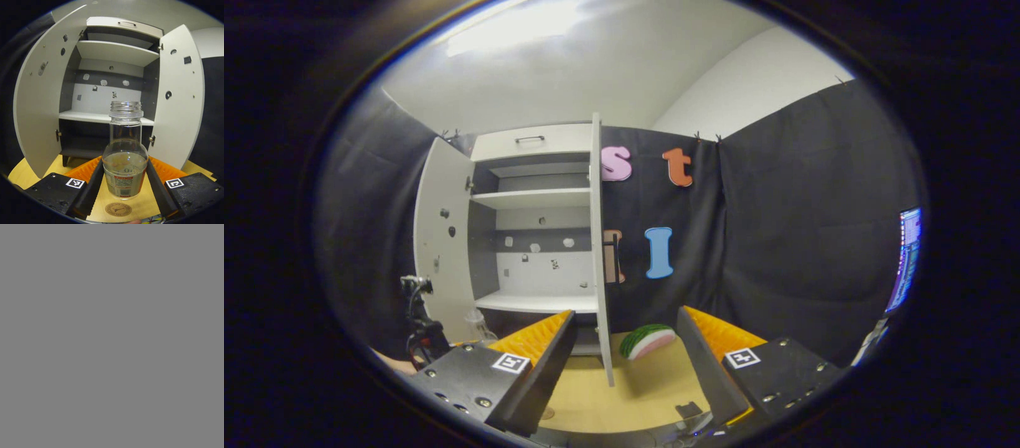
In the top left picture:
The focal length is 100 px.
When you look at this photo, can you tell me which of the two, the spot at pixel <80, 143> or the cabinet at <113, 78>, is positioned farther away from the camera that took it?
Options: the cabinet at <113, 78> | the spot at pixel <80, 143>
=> the cabinet at <113, 78>
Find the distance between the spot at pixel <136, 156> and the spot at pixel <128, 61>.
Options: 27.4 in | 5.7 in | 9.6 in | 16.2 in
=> 27.4 in
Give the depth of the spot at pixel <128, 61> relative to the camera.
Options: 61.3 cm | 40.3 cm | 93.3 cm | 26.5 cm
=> 61.3 cm
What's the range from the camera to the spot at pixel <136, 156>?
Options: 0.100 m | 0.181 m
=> 0.100 m
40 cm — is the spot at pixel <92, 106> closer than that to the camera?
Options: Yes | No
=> No
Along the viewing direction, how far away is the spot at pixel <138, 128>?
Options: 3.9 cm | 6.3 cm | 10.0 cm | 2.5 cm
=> 10.0 cm
